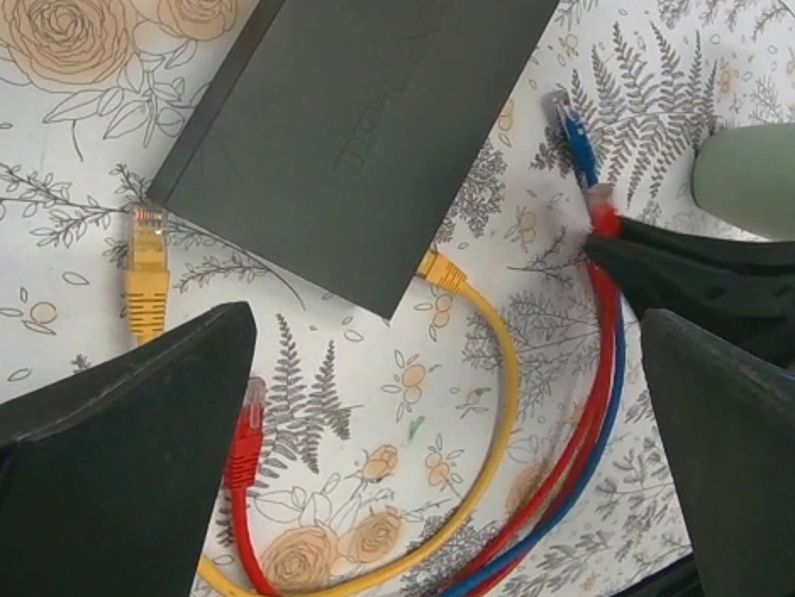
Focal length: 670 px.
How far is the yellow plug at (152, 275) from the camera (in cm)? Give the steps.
True span ≈ 1.3 cm
Opposite edges: (126, 275), (168, 275)
Apparent span = 168 - 126 = 42 px
Depth = focal length * true span / apparent span = 670 * 1.3 / 42 = 20.7 cm
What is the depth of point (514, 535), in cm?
38.2
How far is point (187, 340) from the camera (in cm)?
11.8
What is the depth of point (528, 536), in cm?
38.1
